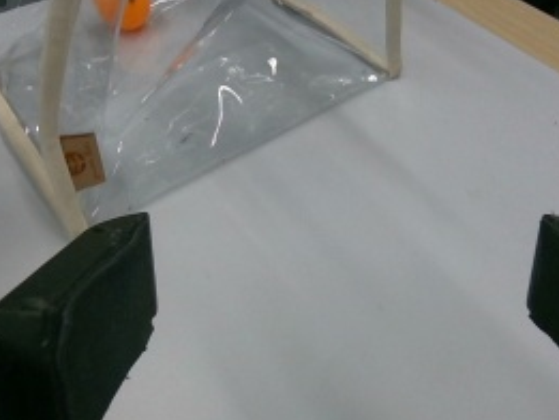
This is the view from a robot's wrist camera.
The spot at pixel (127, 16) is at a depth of 395 mm.
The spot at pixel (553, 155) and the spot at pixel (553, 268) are 240 mm apart.
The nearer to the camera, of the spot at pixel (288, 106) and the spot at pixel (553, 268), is the spot at pixel (553, 268).
